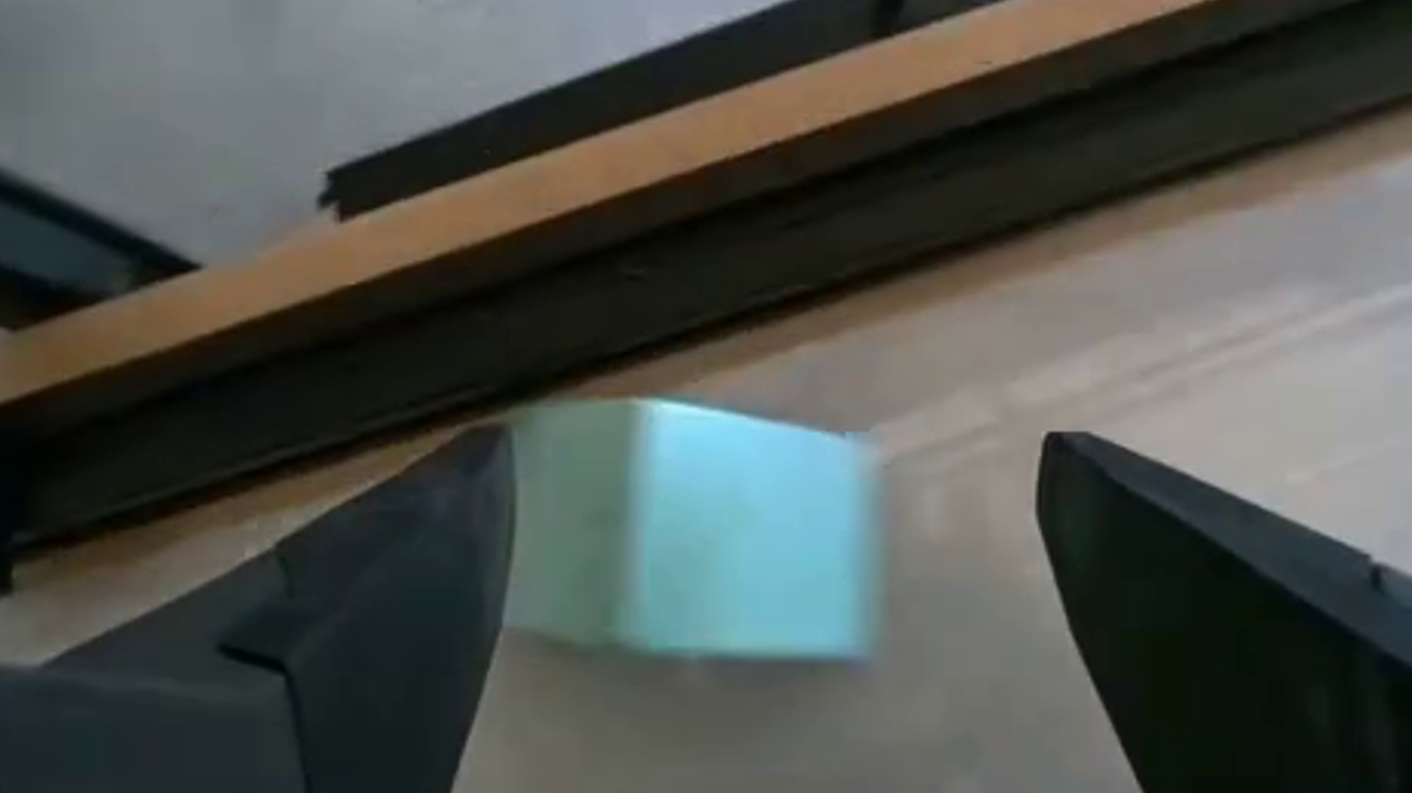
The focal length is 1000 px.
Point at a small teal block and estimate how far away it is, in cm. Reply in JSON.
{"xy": [693, 543], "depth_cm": 12.4}
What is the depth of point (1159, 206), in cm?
15.0
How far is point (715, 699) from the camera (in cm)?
14.1
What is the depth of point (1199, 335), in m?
0.144
